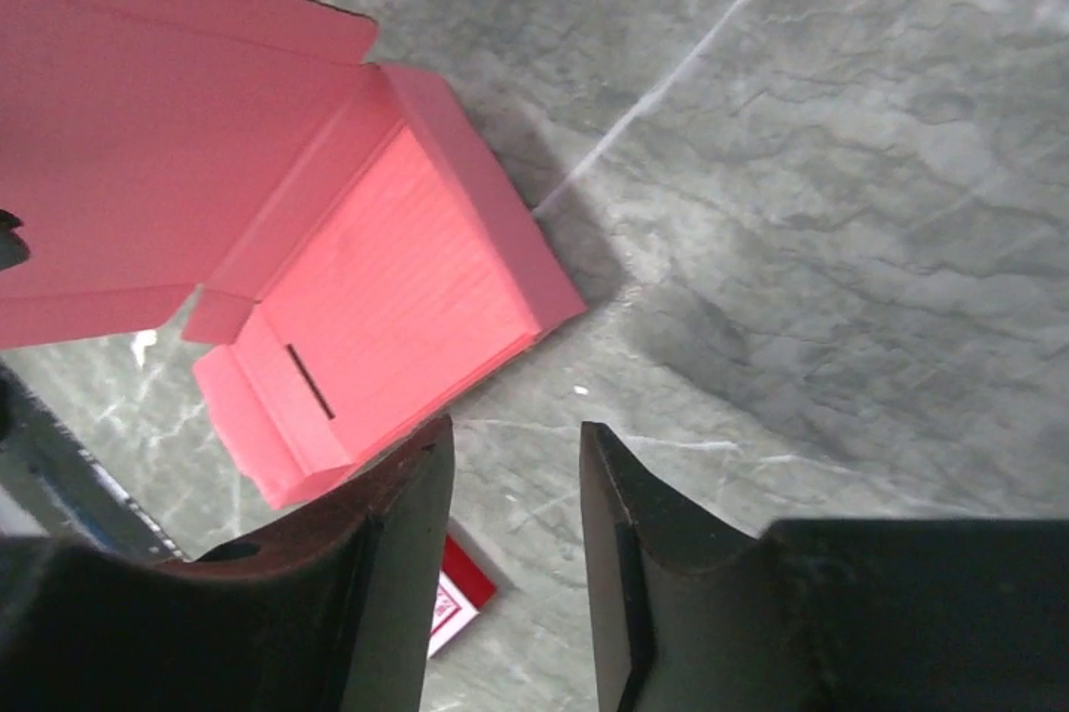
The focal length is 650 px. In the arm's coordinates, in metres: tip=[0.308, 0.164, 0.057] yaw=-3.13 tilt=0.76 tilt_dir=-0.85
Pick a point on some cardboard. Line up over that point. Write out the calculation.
Cardboard: at (232, 162)
Where the gripper would land: (609, 373)
Offset right in the picture ≈ -0.092 m
Offset up in the picture ≈ 0.059 m
Picture right, in the arm's axes = (cos(yaw), sin(yaw)) = (cos(-3.13), sin(-3.13)) = (-1.000, -0.012)
Picture up, in the arm's axes = (-sin(yaw), cos(yaw)) = (0.012, -1.000)
Move = offset right · picture right + offset up · picture up = -0.092 · (-1.000, -0.012) + 0.059 · (0.012, -1.000) = (0.093, -0.058) m
Goal = tip + move = (0.308, 0.164) + (0.093, -0.058) = (0.401, 0.106) m
Length of the move = √(0.093² + (-0.058)²) = 0.110 m
Lined up already (within 0.02 m)? 0.110 ≥ 0.02, so no
